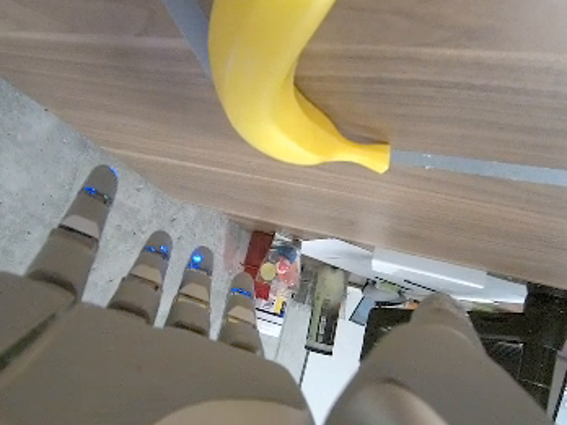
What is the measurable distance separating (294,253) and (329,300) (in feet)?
0.841

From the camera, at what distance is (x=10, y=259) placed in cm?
32.5

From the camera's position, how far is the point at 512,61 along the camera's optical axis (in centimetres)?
15.1

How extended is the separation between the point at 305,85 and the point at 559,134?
12.2 cm

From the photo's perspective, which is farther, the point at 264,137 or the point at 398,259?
the point at 398,259

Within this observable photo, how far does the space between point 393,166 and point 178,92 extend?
15.2 cm

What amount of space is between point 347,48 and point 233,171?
20.5 centimetres

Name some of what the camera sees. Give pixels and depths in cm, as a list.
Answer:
- toy banana (272, 64): 14.1 cm

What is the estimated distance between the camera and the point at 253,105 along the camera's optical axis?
163mm

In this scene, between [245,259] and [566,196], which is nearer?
[566,196]

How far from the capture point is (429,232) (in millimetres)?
361

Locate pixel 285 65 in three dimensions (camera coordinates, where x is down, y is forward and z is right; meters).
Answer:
(-0.051, 0.143, 0.000)

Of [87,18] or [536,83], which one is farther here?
[87,18]

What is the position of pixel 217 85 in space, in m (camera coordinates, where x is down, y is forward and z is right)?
(-0.051, 0.160, -0.029)

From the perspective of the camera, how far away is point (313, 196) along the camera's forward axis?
356mm

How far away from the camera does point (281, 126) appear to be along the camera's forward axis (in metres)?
0.182

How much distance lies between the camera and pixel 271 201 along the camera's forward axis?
1.351 ft

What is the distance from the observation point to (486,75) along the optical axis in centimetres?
16.2
